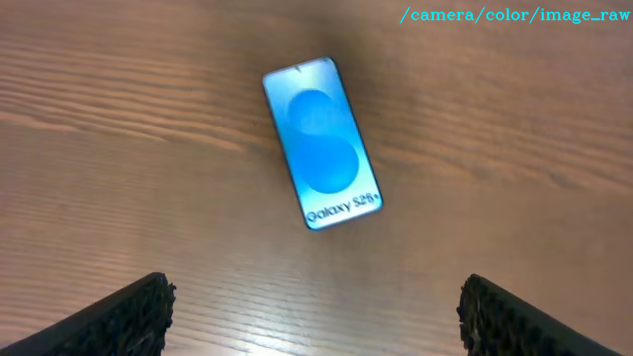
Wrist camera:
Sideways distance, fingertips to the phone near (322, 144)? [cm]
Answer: 0.3 cm right.
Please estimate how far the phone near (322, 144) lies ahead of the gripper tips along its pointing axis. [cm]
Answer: 21.4 cm.
